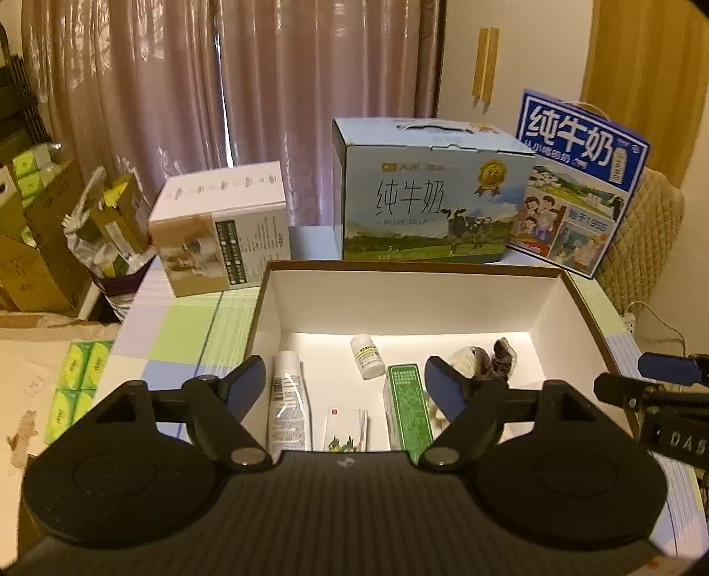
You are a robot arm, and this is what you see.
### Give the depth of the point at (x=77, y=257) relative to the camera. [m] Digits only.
0.736

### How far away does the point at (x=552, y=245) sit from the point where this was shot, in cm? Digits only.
50.9

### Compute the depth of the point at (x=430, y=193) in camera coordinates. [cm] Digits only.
41.4

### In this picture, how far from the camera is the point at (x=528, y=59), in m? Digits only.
0.538

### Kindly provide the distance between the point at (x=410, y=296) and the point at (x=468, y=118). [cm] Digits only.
82.4

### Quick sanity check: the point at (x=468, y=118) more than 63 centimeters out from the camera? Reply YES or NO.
YES

